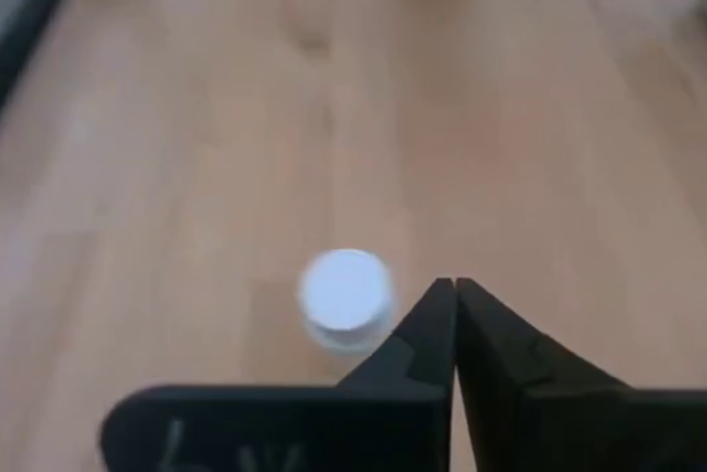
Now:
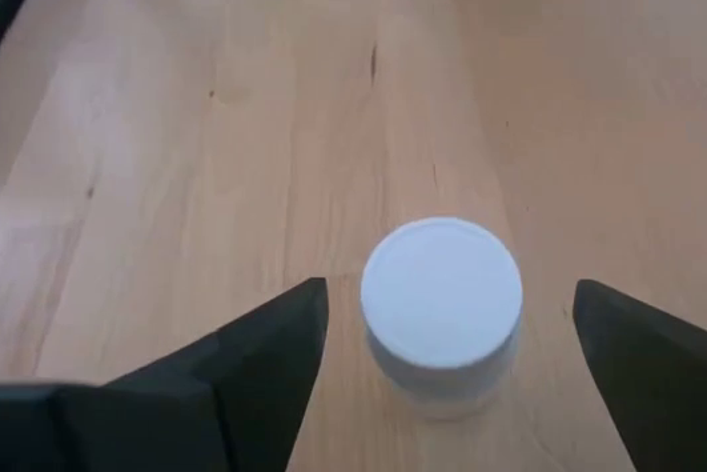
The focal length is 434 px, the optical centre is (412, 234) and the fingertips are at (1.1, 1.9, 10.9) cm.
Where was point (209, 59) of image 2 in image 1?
[196, 108]
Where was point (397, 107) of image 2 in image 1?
[342, 155]
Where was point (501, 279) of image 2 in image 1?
[372, 287]
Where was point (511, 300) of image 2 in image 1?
[378, 297]
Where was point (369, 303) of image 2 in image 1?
[306, 295]
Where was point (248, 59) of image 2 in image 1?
[227, 110]
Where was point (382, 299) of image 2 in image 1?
[316, 294]
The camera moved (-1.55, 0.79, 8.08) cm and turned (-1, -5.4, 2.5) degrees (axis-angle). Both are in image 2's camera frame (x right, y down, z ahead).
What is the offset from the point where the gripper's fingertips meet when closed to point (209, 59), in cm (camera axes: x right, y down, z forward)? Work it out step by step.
Match in image 1: (196, 108)
Lens distortion: small
Without the rotation = (196, 108) rotated by (1, 5.4, -2.5) degrees = (239, 113)
Shift in y = 113 - 59 = 54 px
Pixels from centre = 113 - 234 = -121 px
Depth = (focal length * move down - pixels from centre * move ahead) / shift = (434 * 0.79 - (-121) * 8.08) / 54 = (342.86 - (-977.68)) / 54 = 1320.54 / 54 = 24.5 cm
Right of the camera = (x - centre x) * depth / focal length = (209 - 412) * 24.5 / 434 = -11.5 cm
Down from the camera = (y - centre y) * depth / focal length = (59 - 234) * 24.5 / 434 = -9.9 cm
From the fingertips = (right, down, depth) - fingertips = (-11.5, -9.9, 24.5) - (1.1, 1.9, 10.9) = (-12.6, -11.8, 13.6) cm
Would the fingertips close on that exact spot? no
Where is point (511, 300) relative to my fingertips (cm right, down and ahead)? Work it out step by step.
Match in image 1: (378, 297)
Lens distortion: small
Without the rotation = (378, 297) rotated by (1, 5.4, -2.5) degrees = (422, 290)
Shift in x = 422 - 511 = -89 px
Pixels from centre = 422 - 412 = 10 px
Depth = (focal length * move right - pixels from centre * move ahead) / shift = (434 * (-1.55) - 10 * 8.08) / (-89) = (-672.7 - 80.8) / (-89) = -753.5 / (-89) = 8.5 cm
Right of the camera = (x - centre x) * depth / focal length = (511 - 412) * 8.5 / 434 = 1.9 cm
Down from the camera = (y - centre y) * depth / focal length = (300 - 234) * 8.5 / 434 = 1.3 cm
From the fingertips = (right, down, depth) - fingertips = (1.9, 1.3, 8.5) - (1.1, 1.9, 10.9) = (0.8, -0.6, -2.4) cm
Would the fingertips close on that exact spot? maybe
